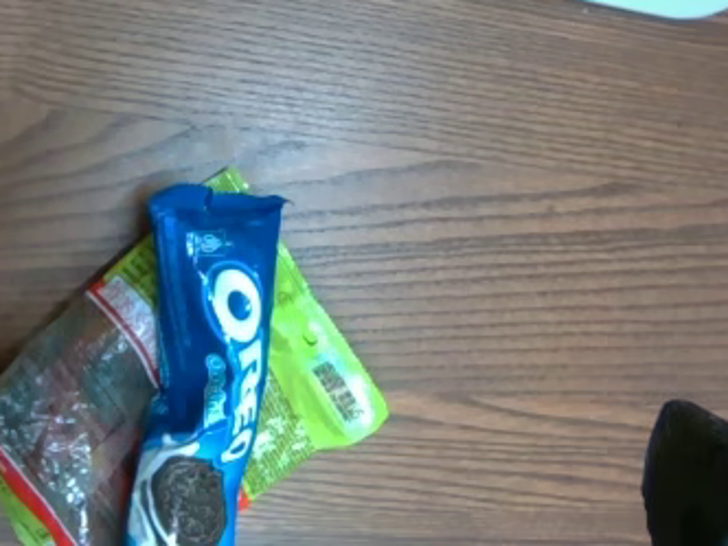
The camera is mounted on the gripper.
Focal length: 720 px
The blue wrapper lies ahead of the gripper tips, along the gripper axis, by 18.0 centimeters.
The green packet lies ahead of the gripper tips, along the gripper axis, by 14.9 centimeters.
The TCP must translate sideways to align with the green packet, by 8.5 centimeters left.
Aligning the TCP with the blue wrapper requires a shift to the left.
